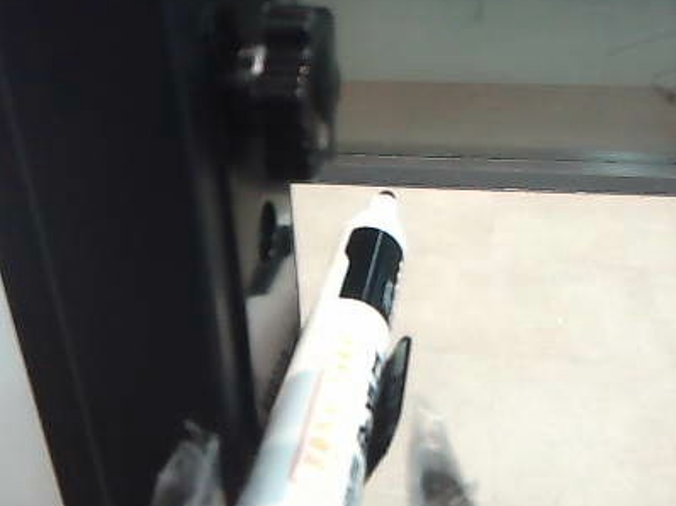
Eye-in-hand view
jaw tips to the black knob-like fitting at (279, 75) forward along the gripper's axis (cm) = 2.0
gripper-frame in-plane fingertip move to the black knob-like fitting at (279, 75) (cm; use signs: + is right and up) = (-0.4, 4.2)
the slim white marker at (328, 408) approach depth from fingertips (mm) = 11
